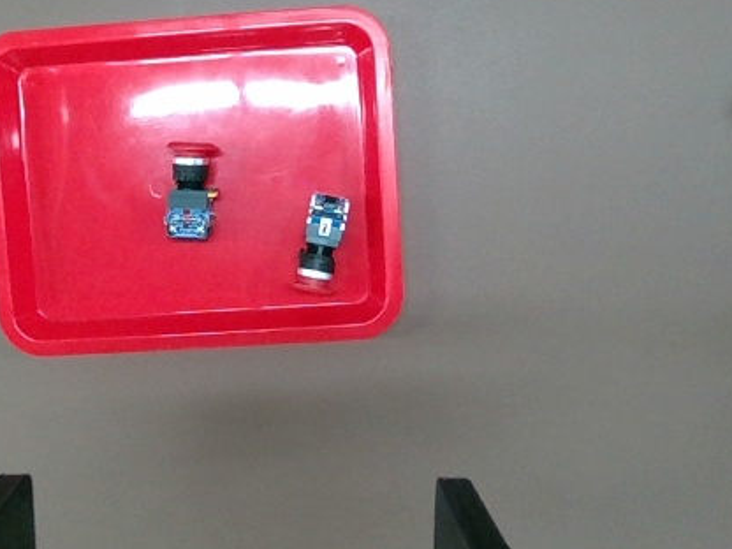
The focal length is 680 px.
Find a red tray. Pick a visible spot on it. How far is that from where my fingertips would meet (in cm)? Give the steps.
Where the fingertips would meet: pixel (237, 492), depth ≈ 16.4 cm
Red tray: pixel (284, 87), depth ≈ 56.3 cm
Forward = object depth - fingertip depth = 56.3 - 16.4 = 39.9 cm
Right of the fingertips ≈ 1.4 cm
Down from the fingertips ≈ -18.4 cm
Distance = √(forward² + right² + down²) = √(39.9² + 1.4² + (-18.4)²) = 44.0 cm
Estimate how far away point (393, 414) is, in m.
0.580
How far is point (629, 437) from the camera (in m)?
0.574
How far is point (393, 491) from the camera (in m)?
0.584
